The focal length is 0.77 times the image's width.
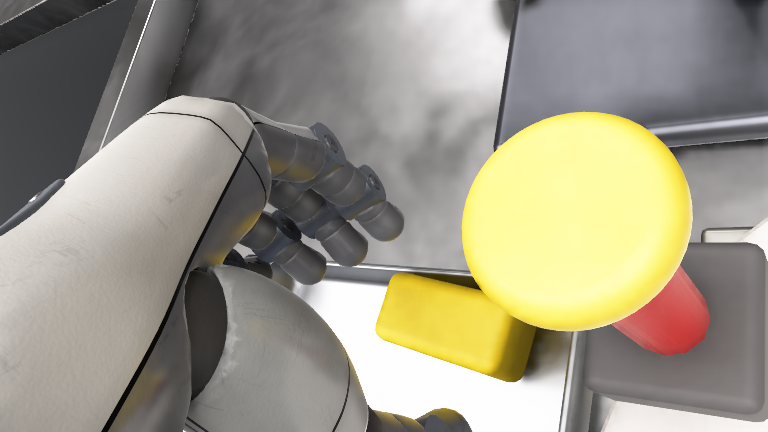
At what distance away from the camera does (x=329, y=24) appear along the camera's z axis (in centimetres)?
37.8

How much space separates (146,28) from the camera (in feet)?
1.50

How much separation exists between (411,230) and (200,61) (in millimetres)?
268

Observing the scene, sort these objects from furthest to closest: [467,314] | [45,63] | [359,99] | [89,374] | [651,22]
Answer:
[45,63] > [359,99] > [651,22] > [467,314] > [89,374]

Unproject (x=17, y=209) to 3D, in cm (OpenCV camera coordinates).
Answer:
(-33.6, -0.6, 54.8)

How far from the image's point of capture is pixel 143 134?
4.57 inches

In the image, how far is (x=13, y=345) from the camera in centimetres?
6.9

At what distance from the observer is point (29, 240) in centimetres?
8.4

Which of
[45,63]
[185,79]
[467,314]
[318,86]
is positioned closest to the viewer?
[467,314]

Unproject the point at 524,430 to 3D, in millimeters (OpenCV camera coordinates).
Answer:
(50, 77, 214)

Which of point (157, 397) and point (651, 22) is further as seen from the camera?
point (651, 22)

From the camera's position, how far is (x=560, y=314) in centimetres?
7.2

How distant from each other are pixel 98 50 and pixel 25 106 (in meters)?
0.13

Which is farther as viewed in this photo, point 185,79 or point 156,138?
point 185,79

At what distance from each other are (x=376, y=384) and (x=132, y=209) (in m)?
0.18

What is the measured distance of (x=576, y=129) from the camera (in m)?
0.08

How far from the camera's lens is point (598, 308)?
0.07 metres

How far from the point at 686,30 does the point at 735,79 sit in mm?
29

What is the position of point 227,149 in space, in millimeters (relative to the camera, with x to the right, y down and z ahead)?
(-32, -14, 122)

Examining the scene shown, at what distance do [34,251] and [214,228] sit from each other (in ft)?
0.10

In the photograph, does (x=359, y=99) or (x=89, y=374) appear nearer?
(x=89, y=374)

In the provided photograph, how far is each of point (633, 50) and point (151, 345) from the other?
0.704 ft

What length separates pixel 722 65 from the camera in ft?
0.69
